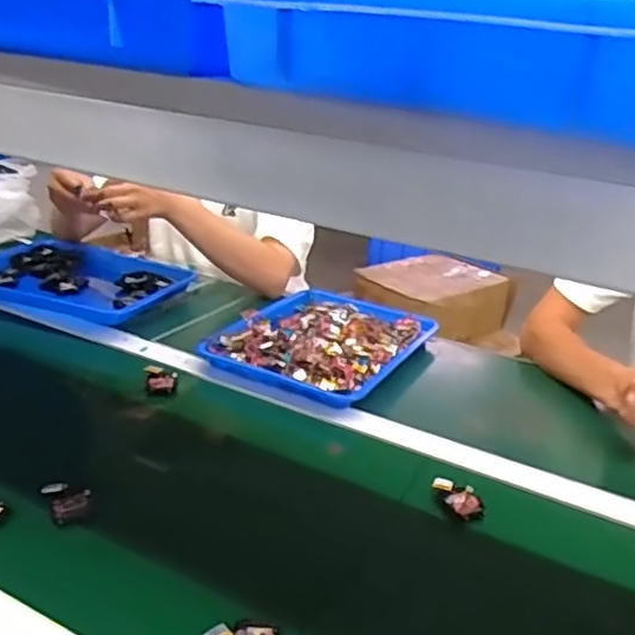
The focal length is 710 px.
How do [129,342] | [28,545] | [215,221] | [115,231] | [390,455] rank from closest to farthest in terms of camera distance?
[28,545], [390,455], [129,342], [215,221], [115,231]

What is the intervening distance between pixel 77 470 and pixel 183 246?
0.533 meters

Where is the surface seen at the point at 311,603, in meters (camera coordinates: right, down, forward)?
(-0.012, 0.486, 1.185)

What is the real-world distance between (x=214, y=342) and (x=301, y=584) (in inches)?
20.29

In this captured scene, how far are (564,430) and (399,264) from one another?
179.4cm

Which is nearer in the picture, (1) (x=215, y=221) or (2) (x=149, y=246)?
(1) (x=215, y=221)

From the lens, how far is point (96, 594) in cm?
57.0

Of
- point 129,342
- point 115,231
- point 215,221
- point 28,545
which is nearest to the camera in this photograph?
point 28,545

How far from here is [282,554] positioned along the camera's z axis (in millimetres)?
1255

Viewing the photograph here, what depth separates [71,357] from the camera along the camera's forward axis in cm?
121.9

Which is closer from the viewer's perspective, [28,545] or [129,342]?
[28,545]

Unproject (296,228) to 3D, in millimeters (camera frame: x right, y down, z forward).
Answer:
(-36, -152, 1229)

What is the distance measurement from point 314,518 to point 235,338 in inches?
16.33

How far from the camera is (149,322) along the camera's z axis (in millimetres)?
1105

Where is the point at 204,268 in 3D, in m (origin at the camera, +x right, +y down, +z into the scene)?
(-0.209, -0.090, 1.317)

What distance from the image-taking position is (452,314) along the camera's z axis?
2.460 metres

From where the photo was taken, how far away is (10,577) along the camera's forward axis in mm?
596

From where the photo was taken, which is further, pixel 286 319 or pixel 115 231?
pixel 115 231

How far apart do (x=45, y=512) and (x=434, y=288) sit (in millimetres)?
2014

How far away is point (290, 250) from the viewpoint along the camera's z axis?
3.829 ft

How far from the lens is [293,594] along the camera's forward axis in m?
1.204

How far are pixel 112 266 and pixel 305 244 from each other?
331 millimetres

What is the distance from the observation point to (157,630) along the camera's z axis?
53.6 cm
